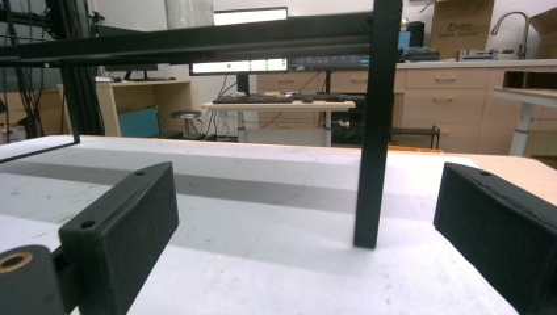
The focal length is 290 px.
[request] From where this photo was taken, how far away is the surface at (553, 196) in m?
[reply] 0.27 m
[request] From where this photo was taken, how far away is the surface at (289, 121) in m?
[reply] 2.65 m
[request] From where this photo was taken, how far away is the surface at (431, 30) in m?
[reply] 2.45 m
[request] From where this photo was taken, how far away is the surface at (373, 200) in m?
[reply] 0.16 m
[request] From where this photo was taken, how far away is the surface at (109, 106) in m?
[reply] 2.51 m
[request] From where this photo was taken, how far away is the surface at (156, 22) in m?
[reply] 3.47 m
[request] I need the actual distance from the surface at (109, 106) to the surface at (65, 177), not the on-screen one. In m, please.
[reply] 2.54 m
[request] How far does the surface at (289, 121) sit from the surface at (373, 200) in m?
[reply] 2.51 m
